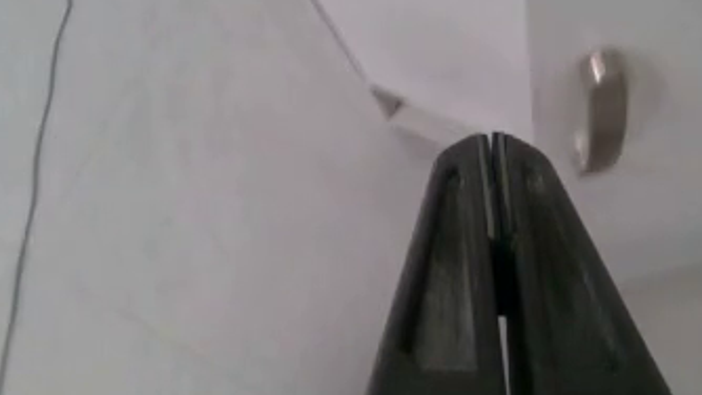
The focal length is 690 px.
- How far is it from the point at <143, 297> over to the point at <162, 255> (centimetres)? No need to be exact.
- 7 centimetres.
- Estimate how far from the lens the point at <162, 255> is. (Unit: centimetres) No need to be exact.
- 119 centimetres.
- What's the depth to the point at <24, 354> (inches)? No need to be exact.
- 48 inches.
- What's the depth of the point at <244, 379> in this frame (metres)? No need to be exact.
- 1.10 metres.
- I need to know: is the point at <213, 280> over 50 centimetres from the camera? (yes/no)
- Yes.
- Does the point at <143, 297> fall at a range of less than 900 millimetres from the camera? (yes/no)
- No.
